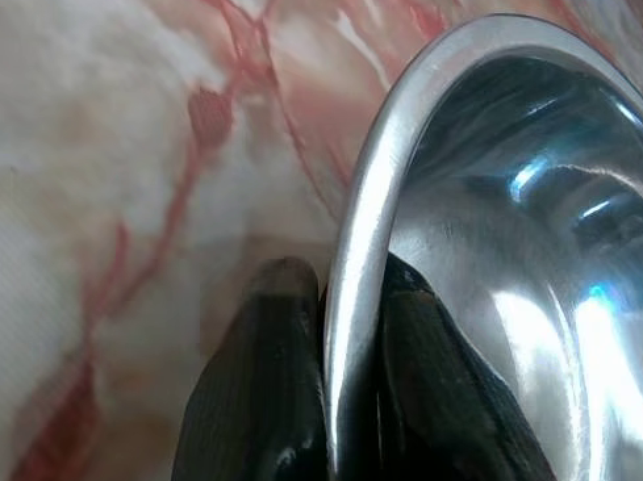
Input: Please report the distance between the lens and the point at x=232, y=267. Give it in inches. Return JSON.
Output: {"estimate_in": 5.5}
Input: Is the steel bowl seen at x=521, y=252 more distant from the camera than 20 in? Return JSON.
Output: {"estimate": false}
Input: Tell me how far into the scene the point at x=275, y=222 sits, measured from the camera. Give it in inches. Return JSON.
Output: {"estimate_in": 6.0}
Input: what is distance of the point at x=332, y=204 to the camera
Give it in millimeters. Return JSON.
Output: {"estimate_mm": 167}
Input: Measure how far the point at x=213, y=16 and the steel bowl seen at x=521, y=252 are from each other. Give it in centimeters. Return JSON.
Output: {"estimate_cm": 12.2}
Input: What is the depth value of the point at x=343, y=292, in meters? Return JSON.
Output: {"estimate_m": 0.069}
